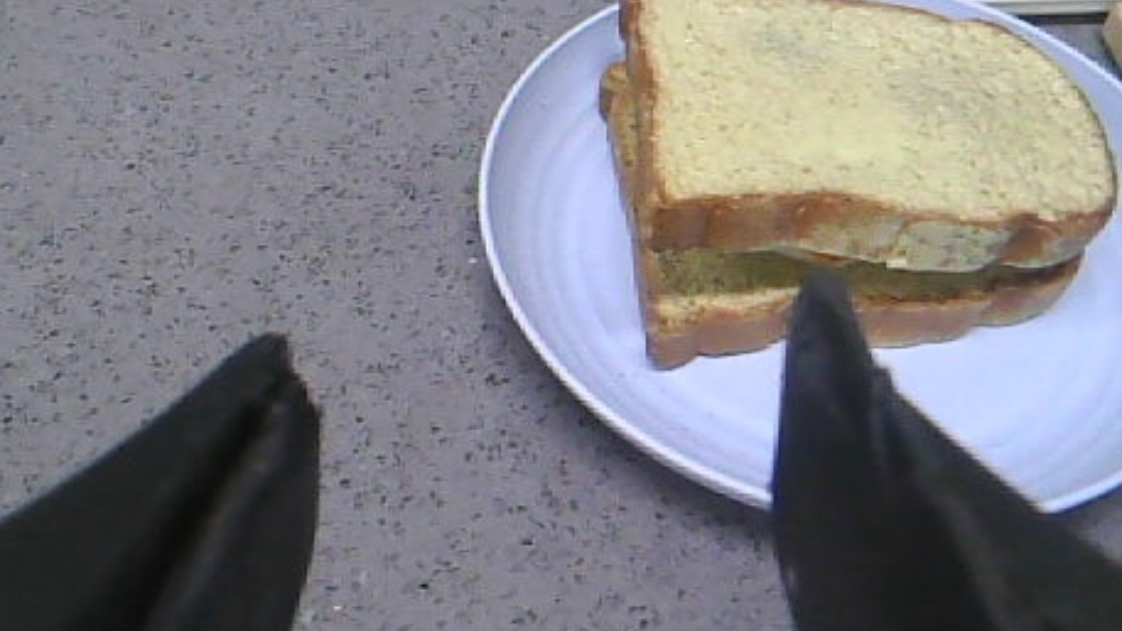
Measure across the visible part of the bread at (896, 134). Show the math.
Actual span ~ 14.0 cm
Opposite edges: (637, 113), (1110, 152)
Span in the image = sqrt((1110 - 637)**2 + (152 - 113)**2) = 475 px
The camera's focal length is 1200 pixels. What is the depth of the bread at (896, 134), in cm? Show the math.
Distance = focal length * actual span / span in the image = 1200 * 14.0 / 475 = 35.4 cm
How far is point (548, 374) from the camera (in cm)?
35.7
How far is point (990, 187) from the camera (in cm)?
33.4
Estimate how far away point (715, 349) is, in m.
0.353
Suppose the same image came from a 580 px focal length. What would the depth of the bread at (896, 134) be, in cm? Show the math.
Distance = focal length * actual span / span in the image = 580 * 14.0 / 475 = 17.1 cm
